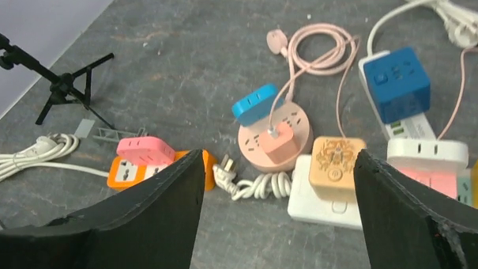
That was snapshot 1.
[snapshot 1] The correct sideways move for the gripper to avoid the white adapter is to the left.
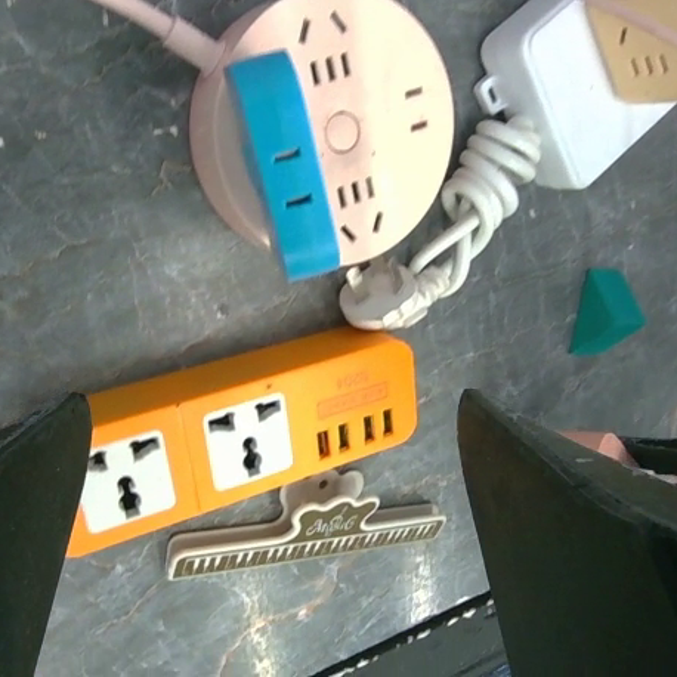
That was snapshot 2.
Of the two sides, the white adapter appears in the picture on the right.
